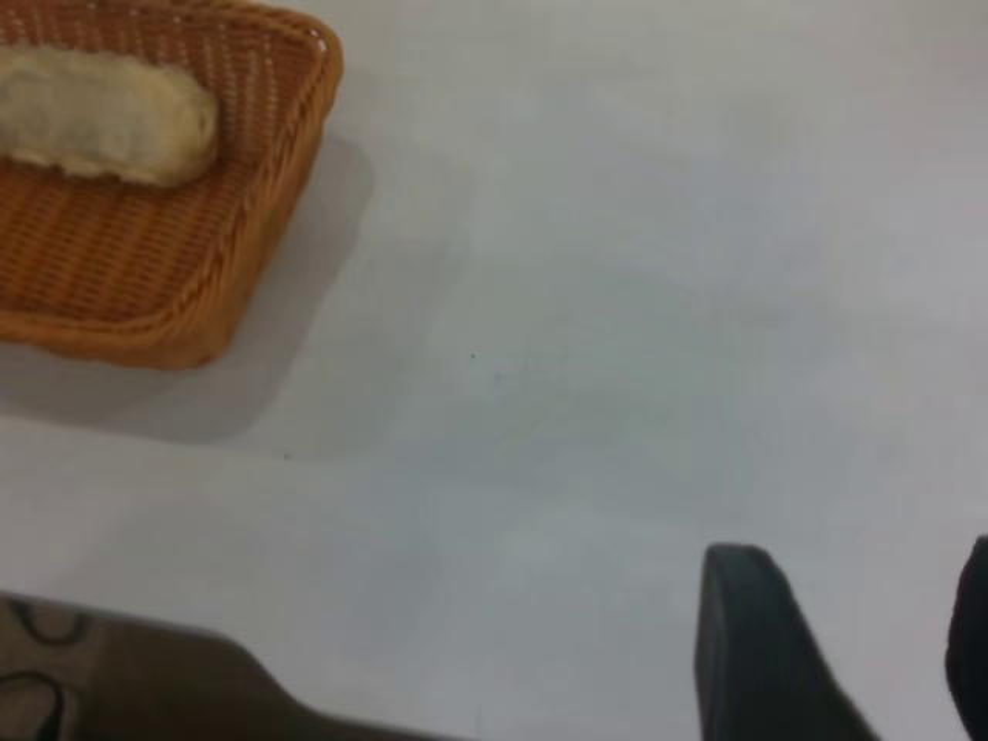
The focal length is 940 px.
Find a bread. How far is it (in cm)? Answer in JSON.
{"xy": [102, 116], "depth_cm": 48.3}
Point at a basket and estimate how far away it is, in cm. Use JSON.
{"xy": [138, 263], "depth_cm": 48.9}
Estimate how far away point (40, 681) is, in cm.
102.6
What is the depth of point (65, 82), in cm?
48.2
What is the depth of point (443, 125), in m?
0.545
